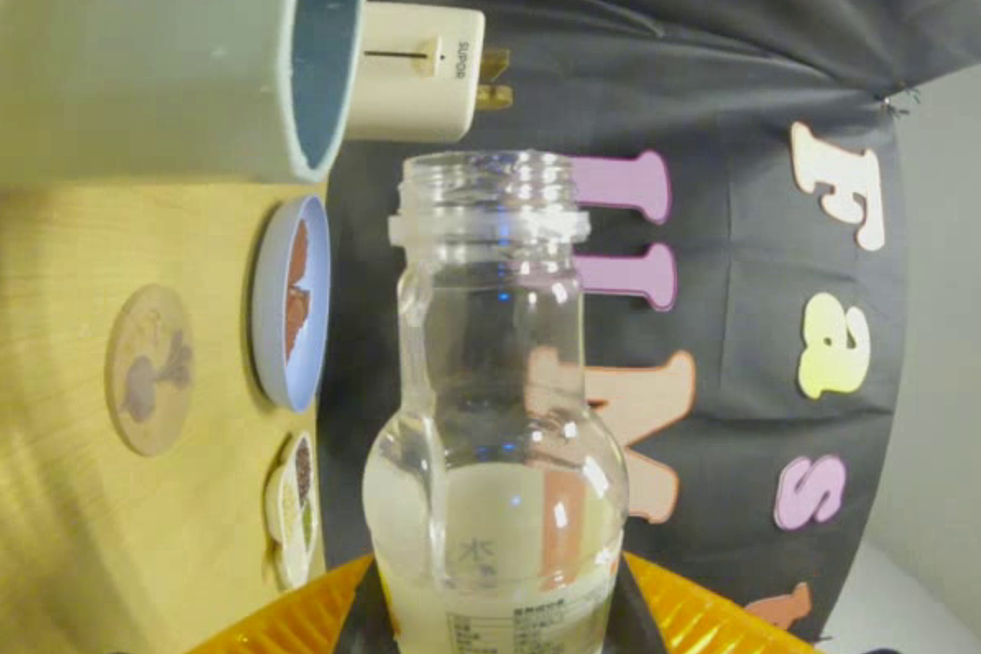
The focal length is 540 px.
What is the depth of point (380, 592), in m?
0.124
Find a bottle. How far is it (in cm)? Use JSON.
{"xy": [493, 485], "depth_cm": 10.2}
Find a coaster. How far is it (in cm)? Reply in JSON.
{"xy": [150, 332], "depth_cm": 24.1}
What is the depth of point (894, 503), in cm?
133.3
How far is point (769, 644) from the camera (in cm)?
8.7
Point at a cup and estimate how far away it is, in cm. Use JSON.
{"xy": [216, 82], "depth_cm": 8.0}
